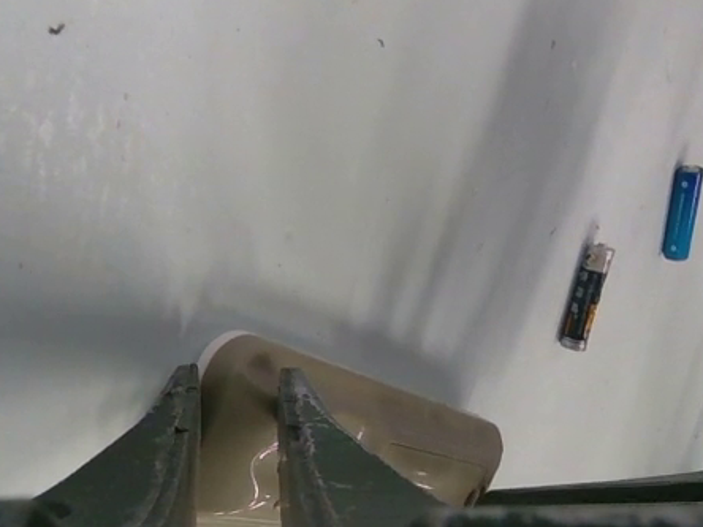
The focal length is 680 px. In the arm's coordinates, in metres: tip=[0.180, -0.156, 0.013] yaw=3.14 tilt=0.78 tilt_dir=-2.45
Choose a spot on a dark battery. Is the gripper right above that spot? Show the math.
Dark battery: at (583, 299)
Going straight down, the gripper lands at: (243, 386)
Gap right in the image ≈ 0.174 m
Gap up in the image ≈ -0.029 m, ignoring height (the point only appears above the landing spot because of the viewpoint)
Image right, in the arm's axes = (cos(yaw), sin(yaw)) = (cos(3.14), sin(3.14)) = (-1.000, 0.002)
Image up, in the arm's axes = (-sin(yaw), cos(yaw)) = (-0.002, -1.000)
Move = gap right × image right + gap up × image up = 0.174 × (-1.000, 0.002) + (-0.029) × (-0.002, -1.000) = (-0.174, 0.029) m
New position = tip + move = (0.180, -0.156) + (-0.174, 0.029) = (0.006, -0.127) m
Length of the move = √((-0.174)² + 0.029²) = 0.176 m
Lined up (within 0.02 m)? 0.176 ≥ 0.02, so no
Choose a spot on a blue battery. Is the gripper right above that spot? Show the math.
Blue battery: at (686, 192)
Going straight down, the gripper lands at: (243, 386)
Gap right in the image ≈ 0.250 m
Gap up in the image ≈ 0.001 m
Image right, in the arm's axes = (cos(yaw), sin(yaw)) = (cos(3.14), sin(3.14)) = (-1.000, 0.002)
Image up, in the arm's axes = (-sin(yaw), cos(yaw)) = (-0.002, -1.000)
Move = gap right × image right + gap up × image up = 0.250 × (-1.000, 0.002) + 0.001 × (-0.002, -1.000) = (-0.250, -0.001) m
New position = tip + move = (0.180, -0.156) + (-0.250, -0.001) = (-0.070, -0.157) m
Length of the move = √((-0.250)² + (-0.001)²) = 0.250 m
Lined up (within 0.02 m)? 0.250 ≥ 0.02, so no
